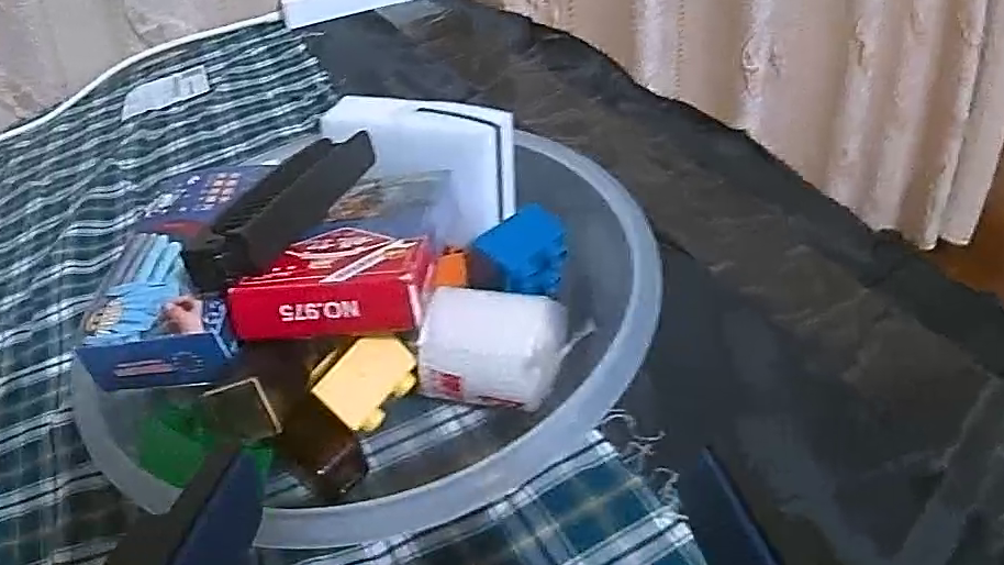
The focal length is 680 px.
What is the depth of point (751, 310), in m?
0.246
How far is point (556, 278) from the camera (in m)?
0.262
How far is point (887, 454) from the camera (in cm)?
18.4
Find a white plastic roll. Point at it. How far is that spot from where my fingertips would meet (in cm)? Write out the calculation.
Where the fingertips would meet: at (480, 457), depth: about 12.9 cm
White plastic roll: at (489, 346), depth: about 20.5 cm
Ahead = object depth - fingertip depth = 20.5 - 12.9 = 7.6 cm
Right of the fingertips: about 0.3 cm
Down from the fingertips: about -1.4 cm
Total distance = sqrt(ahead^2 + right^2 + down^2) = sqrt(7.6^2 + 0.3^2 + (-1.4)^2) = 7.7 cm
